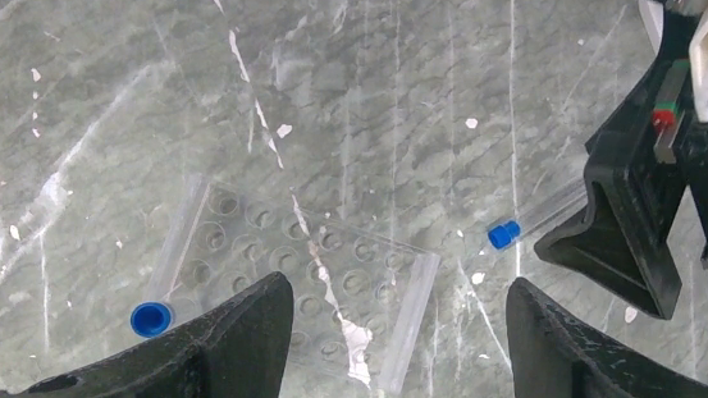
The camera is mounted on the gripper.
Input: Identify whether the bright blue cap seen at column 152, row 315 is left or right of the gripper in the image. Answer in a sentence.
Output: The lateral correction needed for the bright blue cap seen at column 152, row 315 is to the left.
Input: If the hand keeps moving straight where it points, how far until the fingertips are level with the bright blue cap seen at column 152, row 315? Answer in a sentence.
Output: To be level with the bright blue cap seen at column 152, row 315, the gripper must still advance 0.025 meters.
